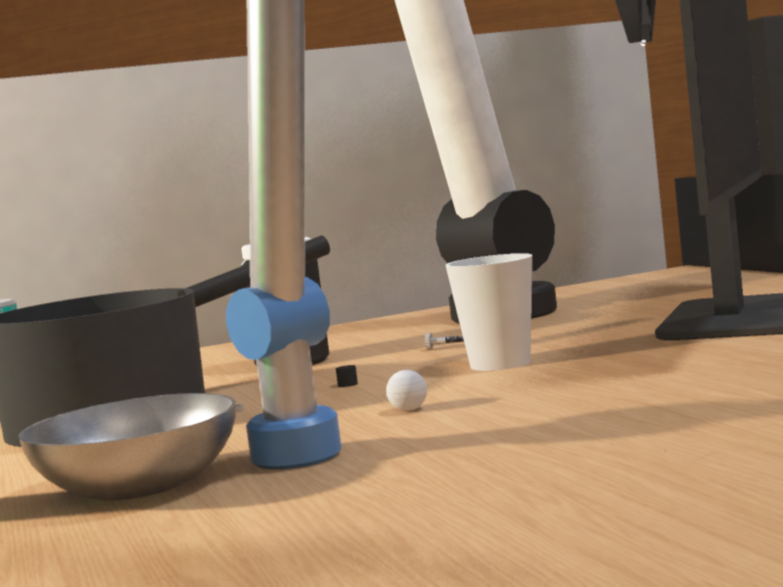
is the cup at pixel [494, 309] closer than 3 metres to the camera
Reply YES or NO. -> YES
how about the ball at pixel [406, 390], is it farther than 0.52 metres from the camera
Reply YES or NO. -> YES
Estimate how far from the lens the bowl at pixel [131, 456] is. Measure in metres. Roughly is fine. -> Around 0.9 metres.
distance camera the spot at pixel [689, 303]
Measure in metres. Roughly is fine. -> I'd estimate 1.5 metres.
